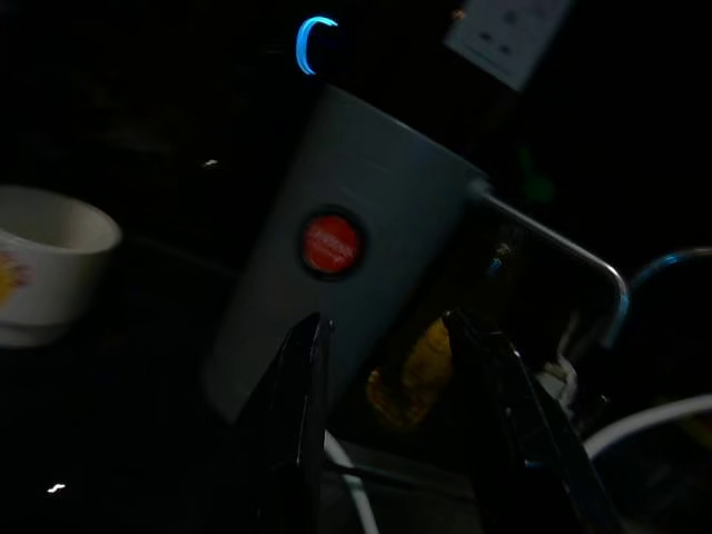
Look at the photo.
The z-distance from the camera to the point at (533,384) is eight centimetres.
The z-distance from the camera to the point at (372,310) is twenty-eight centimetres.
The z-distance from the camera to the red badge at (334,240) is twenty-six centimetres.
